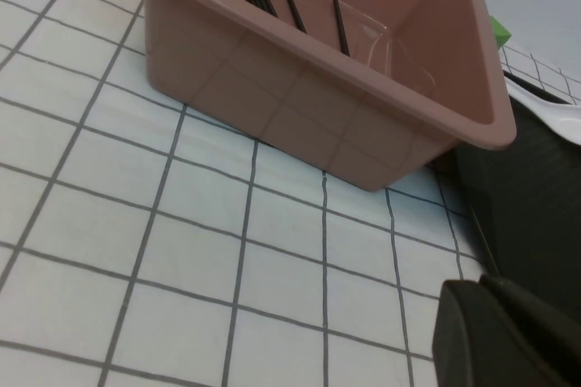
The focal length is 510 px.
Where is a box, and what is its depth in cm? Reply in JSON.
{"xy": [311, 106], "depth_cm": 27.9}
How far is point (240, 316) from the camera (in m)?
0.23
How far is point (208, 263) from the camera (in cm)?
24.6
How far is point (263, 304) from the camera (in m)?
0.24
